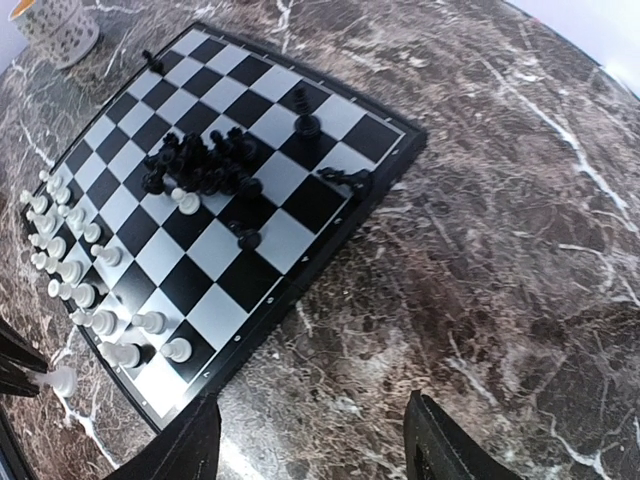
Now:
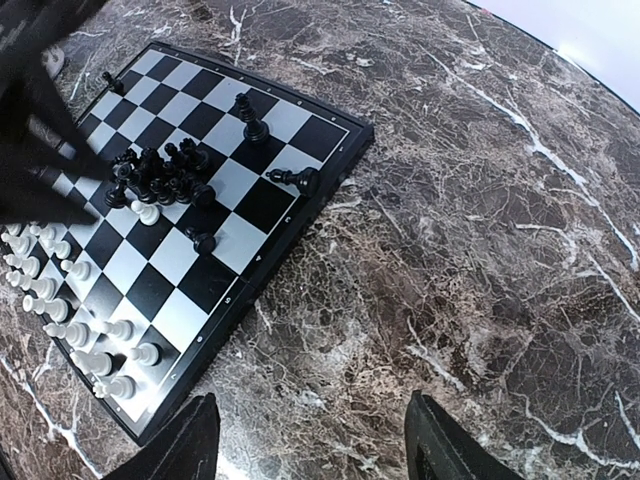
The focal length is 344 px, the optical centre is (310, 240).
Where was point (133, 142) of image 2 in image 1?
[173, 125]
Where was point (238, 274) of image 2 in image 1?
[283, 274]
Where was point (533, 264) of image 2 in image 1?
[572, 285]
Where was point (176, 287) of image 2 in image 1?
[215, 282]
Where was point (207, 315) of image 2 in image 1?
[247, 314]
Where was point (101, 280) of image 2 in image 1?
[133, 268]
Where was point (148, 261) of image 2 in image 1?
[185, 252]
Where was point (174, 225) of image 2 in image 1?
[215, 217]
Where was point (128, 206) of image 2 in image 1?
[167, 193]
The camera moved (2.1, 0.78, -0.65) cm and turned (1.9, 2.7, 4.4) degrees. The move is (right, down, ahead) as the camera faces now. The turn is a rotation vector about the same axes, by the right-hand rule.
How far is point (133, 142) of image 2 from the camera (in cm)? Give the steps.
Match in image 1: (173, 125)
Lens distortion: too large to triangulate
Depth by eye ≈ 26.6 cm
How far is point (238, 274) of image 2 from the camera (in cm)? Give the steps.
Match in image 1: (283, 274)
Lens distortion: small
Without the rotation = (283, 274) rotated by (-1.9, -2.7, -4.4) degrees = (270, 288)
Parallax in x = 270 − 238 = 32 px
Pixels from centre = 270 − 310 = -40 px
Depth = (focal length × move right − pixels from centre × move ahead) / parallax = (344 × 2.1 − (-40) × (-0.65)) / 32 = (722.4 − 26) / 32 = 696.4 / 32 = 21.8 cm
